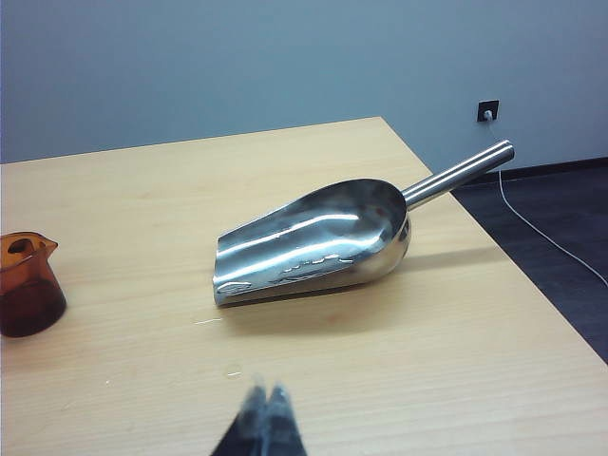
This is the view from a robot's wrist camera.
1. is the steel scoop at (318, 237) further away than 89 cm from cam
Nope.
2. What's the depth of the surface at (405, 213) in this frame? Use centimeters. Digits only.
32.5
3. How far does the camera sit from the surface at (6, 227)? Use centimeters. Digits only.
48.1
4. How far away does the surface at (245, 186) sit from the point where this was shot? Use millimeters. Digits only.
520
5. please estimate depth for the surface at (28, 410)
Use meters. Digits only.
0.268
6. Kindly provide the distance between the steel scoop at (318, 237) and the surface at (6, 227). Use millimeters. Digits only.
363
